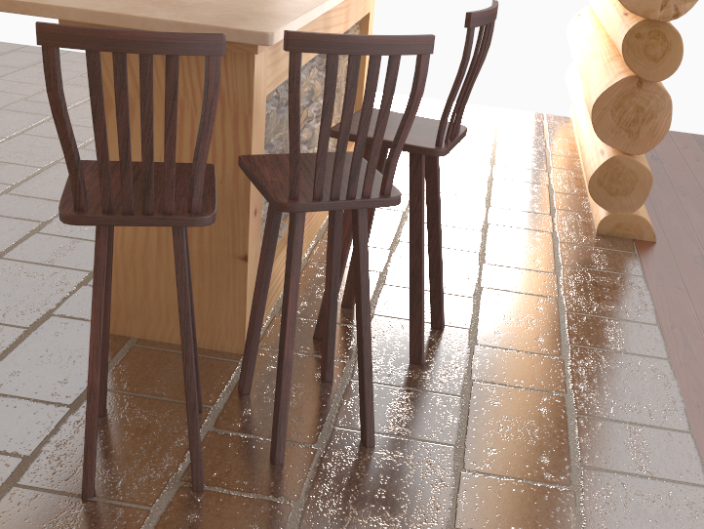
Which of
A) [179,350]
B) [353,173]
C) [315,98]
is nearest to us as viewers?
[353,173]

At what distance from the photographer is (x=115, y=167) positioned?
2.49 meters

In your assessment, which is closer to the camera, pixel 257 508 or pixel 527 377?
pixel 257 508

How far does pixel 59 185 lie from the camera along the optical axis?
468 cm

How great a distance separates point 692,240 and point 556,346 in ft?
5.50

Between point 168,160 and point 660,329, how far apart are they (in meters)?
2.44

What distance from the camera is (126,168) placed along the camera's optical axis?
2120 millimetres

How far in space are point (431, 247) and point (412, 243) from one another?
27cm

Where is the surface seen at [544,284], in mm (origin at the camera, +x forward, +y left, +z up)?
(4027, -907, -94)

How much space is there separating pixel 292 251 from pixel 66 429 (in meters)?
0.95

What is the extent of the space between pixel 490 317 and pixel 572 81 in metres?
3.56

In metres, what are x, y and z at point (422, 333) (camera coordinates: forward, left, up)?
(3.25, -0.27, -0.26)

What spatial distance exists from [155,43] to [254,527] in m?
1.33

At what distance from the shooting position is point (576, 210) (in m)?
5.00

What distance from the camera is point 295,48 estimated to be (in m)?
2.12

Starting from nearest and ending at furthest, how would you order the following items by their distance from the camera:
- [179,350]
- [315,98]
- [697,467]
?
[697,467] < [179,350] < [315,98]

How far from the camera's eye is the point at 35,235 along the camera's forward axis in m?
4.08

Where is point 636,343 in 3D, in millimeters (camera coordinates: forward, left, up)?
(3570, -1193, -330)

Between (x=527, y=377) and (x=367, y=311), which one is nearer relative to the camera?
(x=367, y=311)

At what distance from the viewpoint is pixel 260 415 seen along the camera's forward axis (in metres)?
2.92

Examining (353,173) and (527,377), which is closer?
(353,173)

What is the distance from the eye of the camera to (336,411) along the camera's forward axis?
117 inches

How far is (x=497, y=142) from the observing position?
20.2 feet
